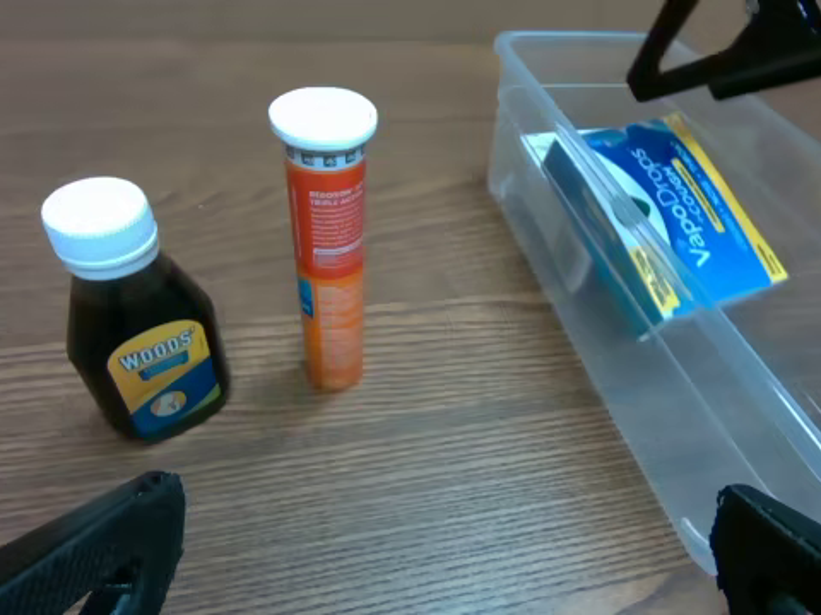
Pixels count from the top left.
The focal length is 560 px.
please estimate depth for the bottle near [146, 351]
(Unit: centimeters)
19.9 centimeters
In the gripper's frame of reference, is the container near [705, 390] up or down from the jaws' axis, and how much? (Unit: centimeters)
4.3 centimeters down
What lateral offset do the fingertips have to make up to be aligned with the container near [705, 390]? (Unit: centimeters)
9.5 centimeters right
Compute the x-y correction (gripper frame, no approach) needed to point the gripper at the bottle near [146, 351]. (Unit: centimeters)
10.8 centimeters left / 2.9 centimeters down
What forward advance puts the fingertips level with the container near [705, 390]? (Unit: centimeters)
9.8 centimeters
